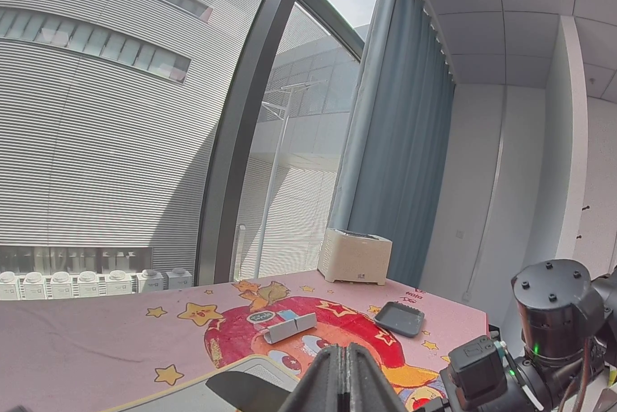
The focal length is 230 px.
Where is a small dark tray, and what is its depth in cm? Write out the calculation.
Pixel: (400, 317)
Endpoints: (378, 311), (422, 327)
Size in the image = √((422 - 378)² + (327 - 311)²) = 47 px
Real size ≈ 11.6 cm
Depth = focal length · real size / size in the image = 230 · 11.6 / 47 = 56.8 cm
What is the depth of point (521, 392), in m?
0.127
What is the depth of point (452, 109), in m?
2.691
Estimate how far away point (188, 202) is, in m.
0.804
